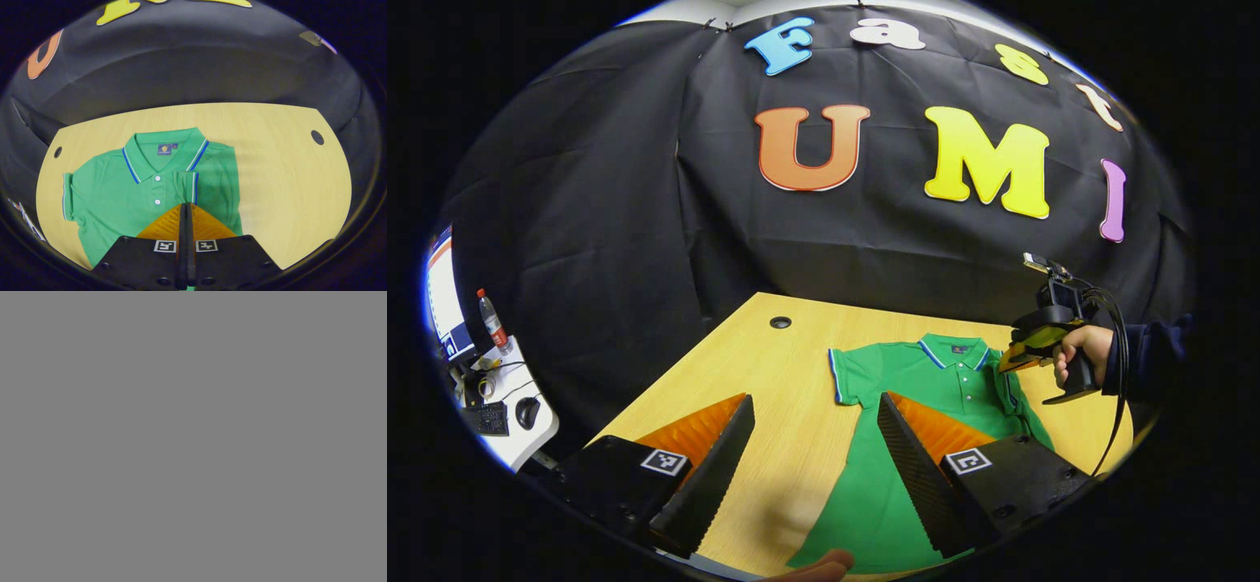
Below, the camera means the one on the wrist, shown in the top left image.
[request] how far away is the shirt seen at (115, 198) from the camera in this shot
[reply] 18.8 cm
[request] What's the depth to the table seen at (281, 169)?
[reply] 21.1 cm
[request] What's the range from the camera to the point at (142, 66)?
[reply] 22.4 cm
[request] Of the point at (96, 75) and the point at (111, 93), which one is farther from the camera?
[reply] the point at (111, 93)
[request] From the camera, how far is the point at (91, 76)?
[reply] 20.9 cm
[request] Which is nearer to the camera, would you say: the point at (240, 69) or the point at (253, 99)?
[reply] the point at (240, 69)
